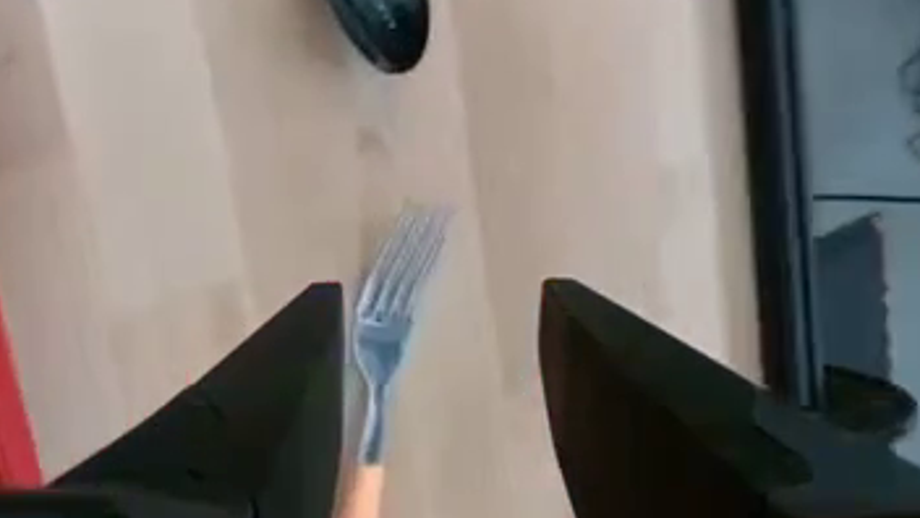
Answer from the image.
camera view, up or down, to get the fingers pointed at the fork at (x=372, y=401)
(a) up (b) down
(b)
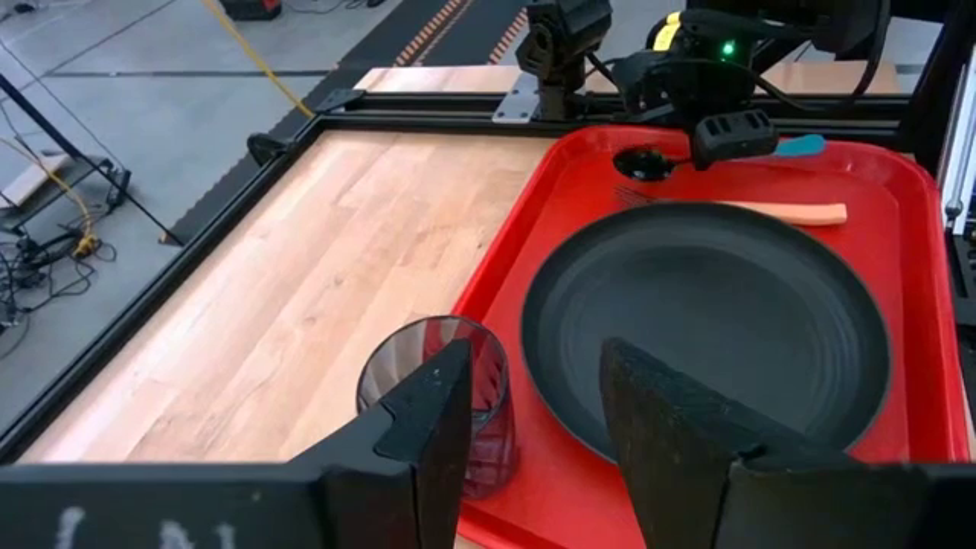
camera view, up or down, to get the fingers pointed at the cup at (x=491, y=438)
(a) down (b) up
(a)
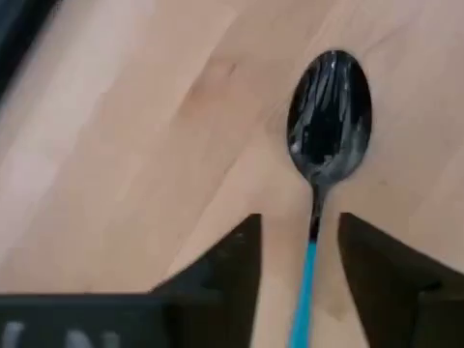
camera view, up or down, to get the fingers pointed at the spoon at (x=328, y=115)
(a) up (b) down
(a)
